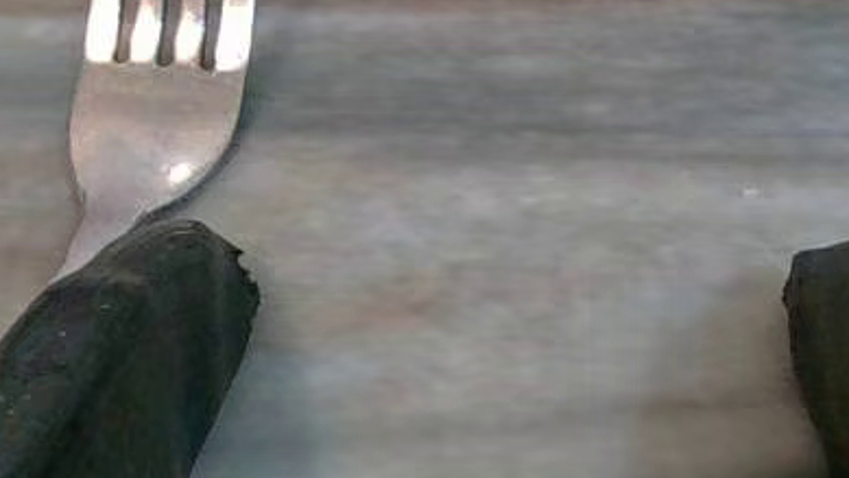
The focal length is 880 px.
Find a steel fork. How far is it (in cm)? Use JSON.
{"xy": [156, 112], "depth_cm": 11.1}
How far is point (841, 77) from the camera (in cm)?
12.0
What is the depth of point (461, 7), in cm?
12.4
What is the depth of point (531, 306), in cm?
9.8
